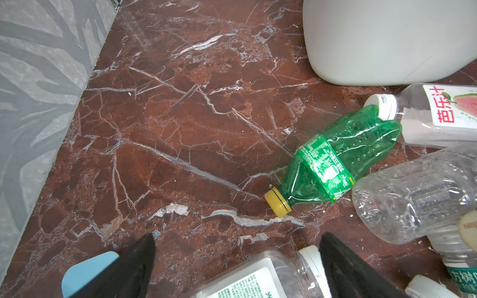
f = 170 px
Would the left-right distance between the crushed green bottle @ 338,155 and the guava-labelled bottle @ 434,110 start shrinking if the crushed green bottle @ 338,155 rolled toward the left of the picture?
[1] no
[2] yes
1
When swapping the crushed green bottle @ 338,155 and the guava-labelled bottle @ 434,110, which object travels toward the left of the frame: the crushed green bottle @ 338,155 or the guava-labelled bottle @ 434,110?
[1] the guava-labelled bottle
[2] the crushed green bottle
1
